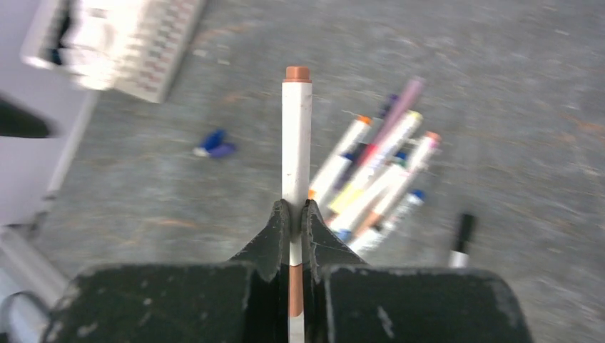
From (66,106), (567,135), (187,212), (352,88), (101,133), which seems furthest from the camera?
(66,106)

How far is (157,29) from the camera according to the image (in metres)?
0.399

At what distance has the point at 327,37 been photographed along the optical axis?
0.358 meters

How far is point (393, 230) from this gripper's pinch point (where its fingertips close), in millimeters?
174

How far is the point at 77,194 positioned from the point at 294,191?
0.491 m

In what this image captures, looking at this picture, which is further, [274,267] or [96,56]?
[96,56]

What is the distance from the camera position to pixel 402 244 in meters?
0.289

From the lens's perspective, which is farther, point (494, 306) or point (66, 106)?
point (66, 106)

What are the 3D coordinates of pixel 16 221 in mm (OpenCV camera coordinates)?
(-493, 85, 530)

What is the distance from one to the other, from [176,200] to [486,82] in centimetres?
37.5

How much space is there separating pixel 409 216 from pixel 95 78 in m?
0.406

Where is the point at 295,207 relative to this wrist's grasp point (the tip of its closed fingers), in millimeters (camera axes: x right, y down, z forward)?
(-1, -2, -18)

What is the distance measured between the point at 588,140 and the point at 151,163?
0.479m

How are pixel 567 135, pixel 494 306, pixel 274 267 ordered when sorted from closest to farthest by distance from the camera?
pixel 494 306
pixel 274 267
pixel 567 135

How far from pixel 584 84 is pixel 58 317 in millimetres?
358

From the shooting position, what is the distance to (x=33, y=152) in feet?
1.657

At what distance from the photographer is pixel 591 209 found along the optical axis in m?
0.241

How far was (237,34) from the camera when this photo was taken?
41.1cm

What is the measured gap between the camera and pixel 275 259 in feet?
0.260

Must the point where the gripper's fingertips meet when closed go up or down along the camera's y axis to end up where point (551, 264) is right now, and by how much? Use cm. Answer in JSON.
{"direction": "down", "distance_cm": 5.6}

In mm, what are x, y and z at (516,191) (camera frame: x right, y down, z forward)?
(185, 17, 262)

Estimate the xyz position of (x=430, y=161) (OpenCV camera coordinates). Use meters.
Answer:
(0.123, -0.010, 0.292)

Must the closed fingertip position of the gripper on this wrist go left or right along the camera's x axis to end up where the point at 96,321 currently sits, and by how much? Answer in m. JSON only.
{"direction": "left", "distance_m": 0.019}

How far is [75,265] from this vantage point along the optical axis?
454 millimetres

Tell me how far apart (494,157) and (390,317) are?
0.293 metres

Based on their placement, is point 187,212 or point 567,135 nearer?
point 567,135

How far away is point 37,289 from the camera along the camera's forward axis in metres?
0.471
